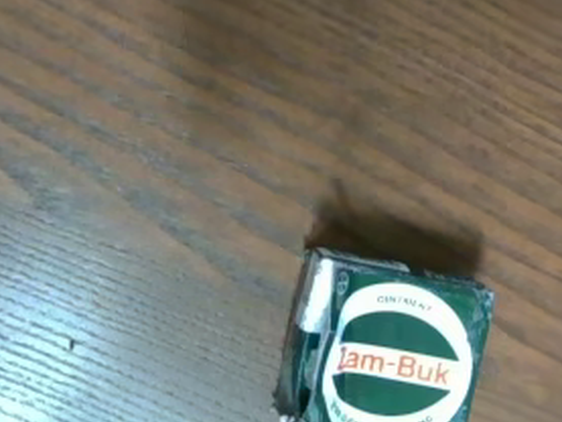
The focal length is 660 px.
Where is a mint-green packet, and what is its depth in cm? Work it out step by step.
Pixel: (384, 345)
Opposite edges: (287, 342), (476, 380)
Apparent size = sqrt((476 - 287)**2 + (380 - 342)**2) = 193 px
Real size ~ 6.5 cm
Distance = focal length * real size / apparent size = 660 * 6.5 / 193 = 22.2 cm
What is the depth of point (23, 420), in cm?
23.6
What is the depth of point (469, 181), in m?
0.245
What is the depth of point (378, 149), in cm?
24.2
